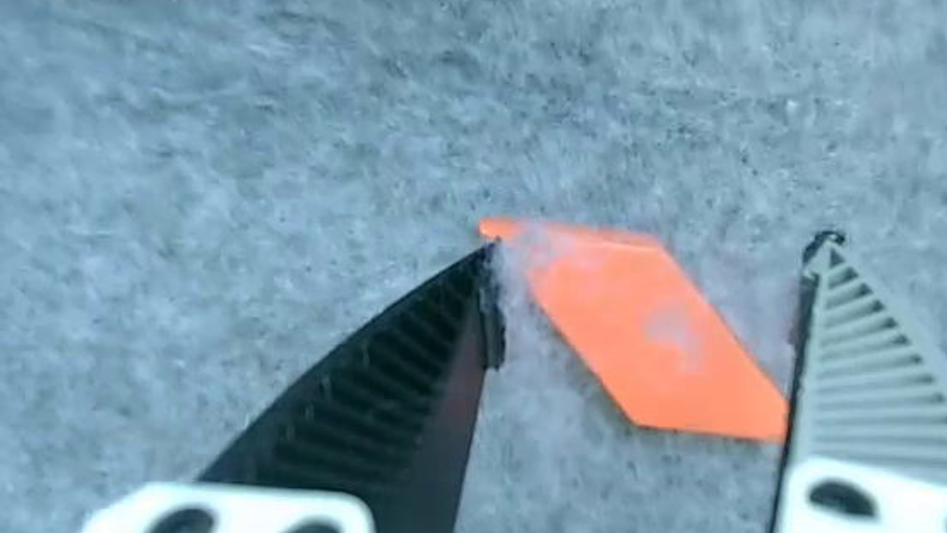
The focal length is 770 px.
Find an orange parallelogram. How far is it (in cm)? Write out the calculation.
Position in the image: (643, 329)
Opposite edges: (587, 366), (691, 282)
Apparent span = √((691 - 587)² + (366 - 282)²) = 134 px
Actual span ≈ 2.5 cm
Depth = focal length · actual span / apparent span = 770 · 2.5 / 134 = 14.4 cm
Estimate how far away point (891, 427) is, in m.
0.084
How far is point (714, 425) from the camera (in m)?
0.145
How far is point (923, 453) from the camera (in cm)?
8.0
